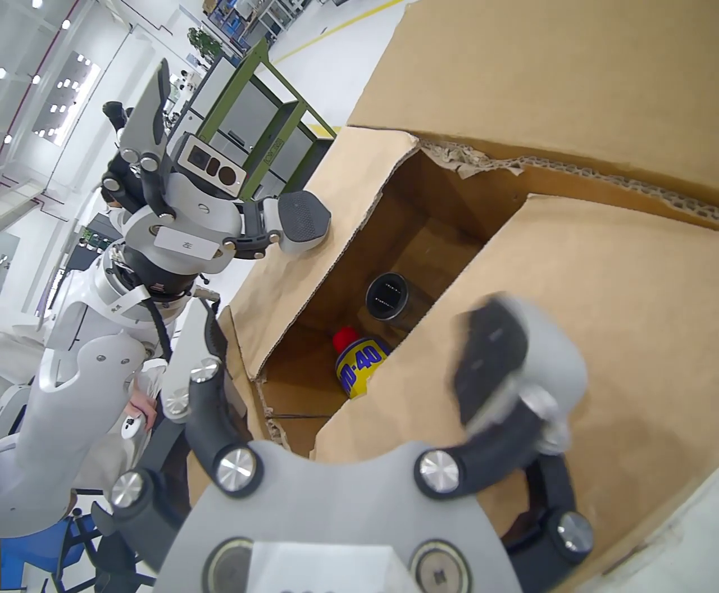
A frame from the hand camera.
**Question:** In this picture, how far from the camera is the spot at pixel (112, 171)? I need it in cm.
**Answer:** 15.6 centimeters.

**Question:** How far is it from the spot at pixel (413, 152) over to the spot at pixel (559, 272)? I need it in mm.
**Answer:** 123 millimeters.

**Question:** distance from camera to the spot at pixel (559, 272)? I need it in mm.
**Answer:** 126 millimeters.

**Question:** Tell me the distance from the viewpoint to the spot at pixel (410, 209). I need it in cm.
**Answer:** 32.2 centimeters.

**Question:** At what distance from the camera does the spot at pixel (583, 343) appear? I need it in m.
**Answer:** 0.111 meters.

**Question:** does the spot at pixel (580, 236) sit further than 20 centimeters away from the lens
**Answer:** No.

